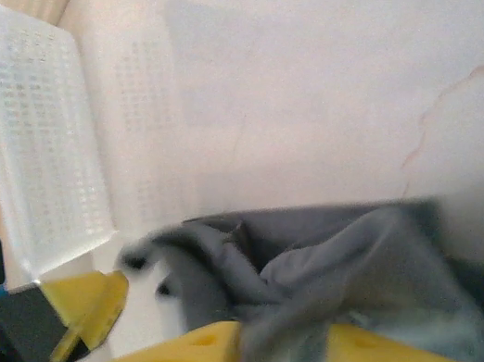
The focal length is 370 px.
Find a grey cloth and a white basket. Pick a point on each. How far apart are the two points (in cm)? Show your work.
Grey cloth: pixel (366, 271), depth ≈ 13.0 cm
White basket: pixel (41, 139), depth ≈ 41.6 cm
Difference in the image plane ≈ 32.2 cm
Depth difference = 41.6 - 13.0 = 28.6 cm
Straight-line distance = sqrt(difference in the image plane^2 + depth difference^2) = sqrt(32.2^2 + 28.6^2) = 43.1 cm
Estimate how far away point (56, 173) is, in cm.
42.7
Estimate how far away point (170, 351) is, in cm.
7.4
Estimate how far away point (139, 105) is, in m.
0.354
